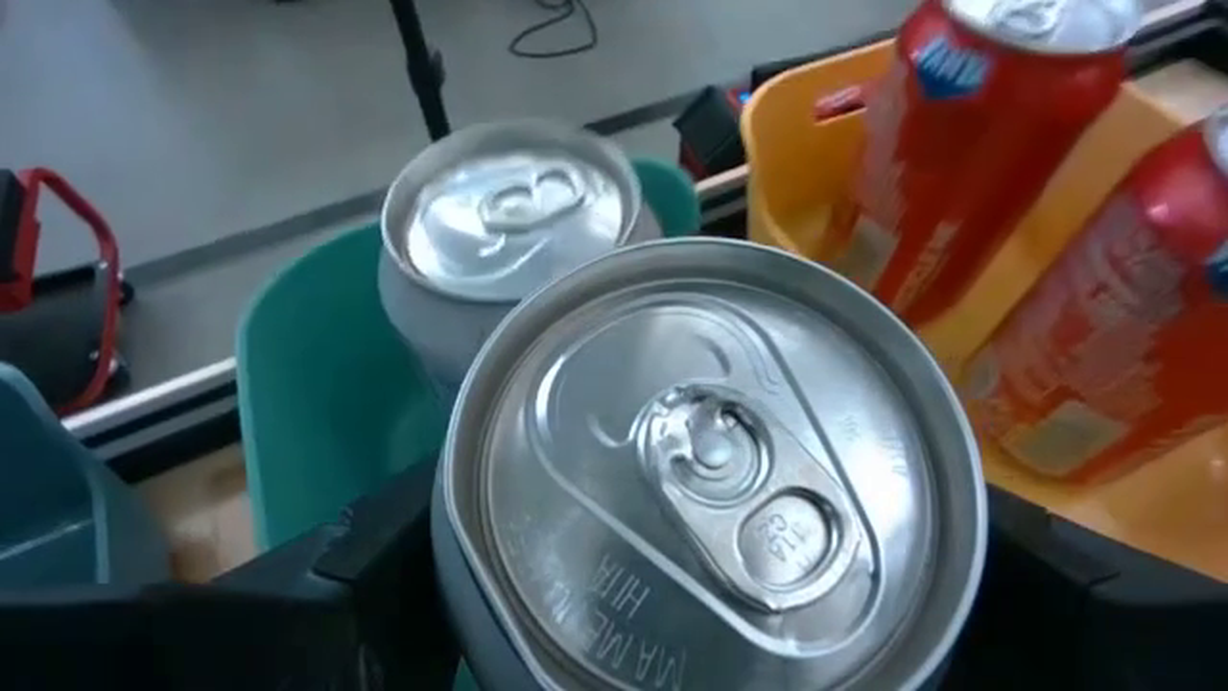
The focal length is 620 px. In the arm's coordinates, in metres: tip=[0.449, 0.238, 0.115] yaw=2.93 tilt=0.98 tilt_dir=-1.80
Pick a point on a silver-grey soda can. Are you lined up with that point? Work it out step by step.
Silver-grey soda can: at (710, 461)
Where the gripper would land if lowered straight down: (676, 460)
Gap right in the image: about 0.000 m
Gap up in the image: about -0.016 m
Image right, in the arm's axes = (cos(yaw), sin(yaw)) = (cos(2.93), sin(2.93)) = (-0.978, 0.210)
Image up, in the arm's axes = (-sin(yaw), cos(yaw)) = (-0.210, -0.978)
Move = gap right * image right + gap up * image up = 0.000 * (-0.978, 0.210) + (-0.016) * (-0.210, -0.978) = (0.003, 0.016) m
Goal = tip + move = (0.449, 0.238) + (0.003, 0.016) = (0.452, 0.254) m
Distance to move = sqrt(0.003^2 + 0.016^2) = 0.016 m
Lined up (within 0.02 m)? 0.016 < 0.02, so yes
